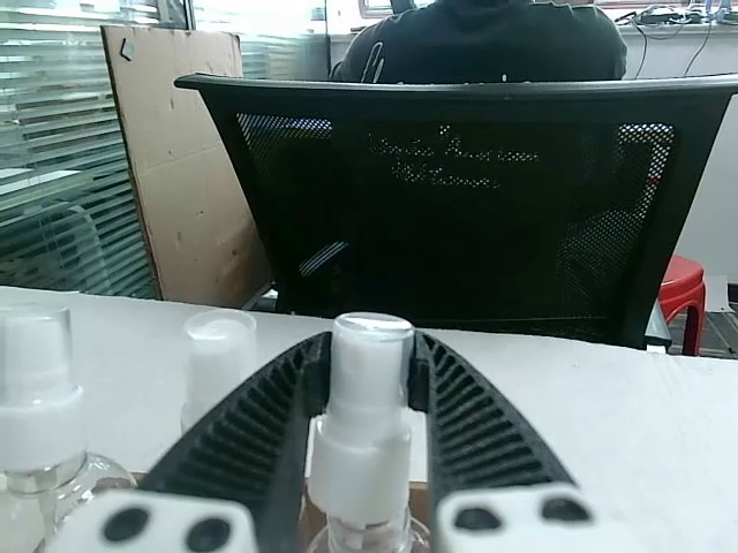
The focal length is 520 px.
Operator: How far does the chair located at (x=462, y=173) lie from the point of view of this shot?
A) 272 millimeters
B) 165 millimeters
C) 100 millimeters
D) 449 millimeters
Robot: D)
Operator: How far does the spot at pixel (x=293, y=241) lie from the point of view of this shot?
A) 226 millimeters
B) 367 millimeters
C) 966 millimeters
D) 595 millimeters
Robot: D)
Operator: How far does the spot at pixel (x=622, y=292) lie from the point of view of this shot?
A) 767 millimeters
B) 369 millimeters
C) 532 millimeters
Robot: C)
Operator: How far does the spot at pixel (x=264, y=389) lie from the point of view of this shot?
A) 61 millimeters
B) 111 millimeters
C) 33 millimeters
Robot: B)
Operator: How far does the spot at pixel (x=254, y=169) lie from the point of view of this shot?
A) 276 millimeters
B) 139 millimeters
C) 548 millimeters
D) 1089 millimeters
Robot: C)
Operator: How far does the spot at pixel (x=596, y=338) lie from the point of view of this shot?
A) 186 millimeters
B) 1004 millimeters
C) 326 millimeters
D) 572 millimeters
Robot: D)
